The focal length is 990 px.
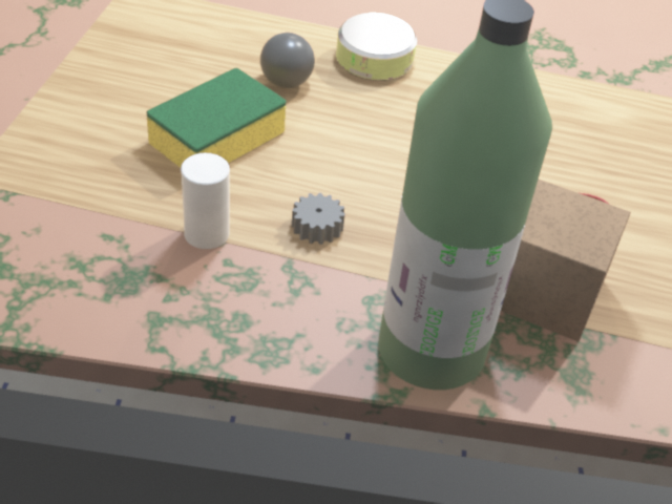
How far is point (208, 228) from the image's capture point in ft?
2.74

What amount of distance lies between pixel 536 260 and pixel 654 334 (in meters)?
0.13

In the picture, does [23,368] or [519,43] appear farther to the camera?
[23,368]

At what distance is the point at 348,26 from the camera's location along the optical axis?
105.7 centimetres

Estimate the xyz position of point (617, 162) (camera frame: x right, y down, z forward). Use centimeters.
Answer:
(28.1, -9.0, 98.4)

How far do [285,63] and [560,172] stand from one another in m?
0.29

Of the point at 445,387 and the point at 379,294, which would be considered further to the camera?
the point at 379,294

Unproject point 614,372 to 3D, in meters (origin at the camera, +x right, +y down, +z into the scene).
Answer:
(0.224, 0.097, 0.793)

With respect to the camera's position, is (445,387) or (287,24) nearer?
(445,387)

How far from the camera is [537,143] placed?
0.61 m

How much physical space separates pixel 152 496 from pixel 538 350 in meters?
0.50

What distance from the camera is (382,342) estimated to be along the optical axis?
77.6 cm

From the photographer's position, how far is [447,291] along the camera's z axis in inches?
27.05

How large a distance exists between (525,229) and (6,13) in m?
0.65

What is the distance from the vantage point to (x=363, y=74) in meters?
1.04

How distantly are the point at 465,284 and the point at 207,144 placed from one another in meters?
0.32

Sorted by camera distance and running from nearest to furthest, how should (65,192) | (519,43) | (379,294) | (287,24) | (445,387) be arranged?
(519,43)
(445,387)
(379,294)
(65,192)
(287,24)

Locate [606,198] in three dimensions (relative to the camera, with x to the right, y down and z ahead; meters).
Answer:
(0.258, -0.051, 0.942)

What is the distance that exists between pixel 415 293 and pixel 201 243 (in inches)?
9.00

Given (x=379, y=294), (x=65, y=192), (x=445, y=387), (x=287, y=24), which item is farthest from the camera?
(x=287, y=24)

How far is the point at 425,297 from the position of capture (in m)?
0.70

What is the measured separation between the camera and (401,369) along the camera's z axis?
0.76 metres

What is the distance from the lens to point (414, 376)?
0.76m
